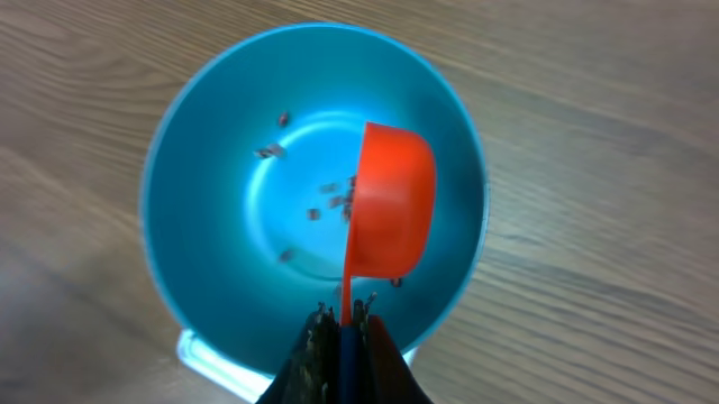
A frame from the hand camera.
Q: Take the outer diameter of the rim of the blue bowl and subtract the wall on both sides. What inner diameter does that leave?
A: Approximately 15.5 centimeters
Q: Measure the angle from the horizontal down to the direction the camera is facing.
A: Approximately 78°
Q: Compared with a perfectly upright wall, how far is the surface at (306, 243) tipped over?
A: Approximately 87°
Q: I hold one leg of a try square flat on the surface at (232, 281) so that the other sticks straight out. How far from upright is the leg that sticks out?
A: Approximately 66°
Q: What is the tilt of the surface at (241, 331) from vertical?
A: Approximately 14°
